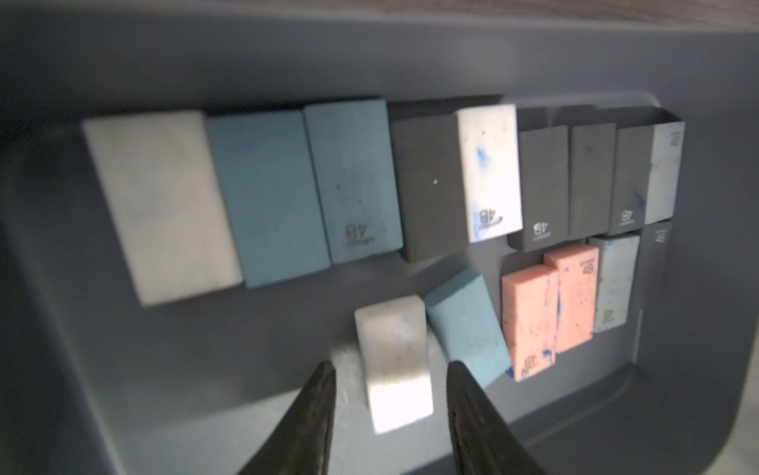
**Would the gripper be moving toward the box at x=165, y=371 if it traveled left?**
Yep.

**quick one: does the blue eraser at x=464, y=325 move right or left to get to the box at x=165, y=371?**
Left.

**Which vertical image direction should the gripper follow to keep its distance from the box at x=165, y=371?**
Down.

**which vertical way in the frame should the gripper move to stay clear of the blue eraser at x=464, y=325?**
Down.

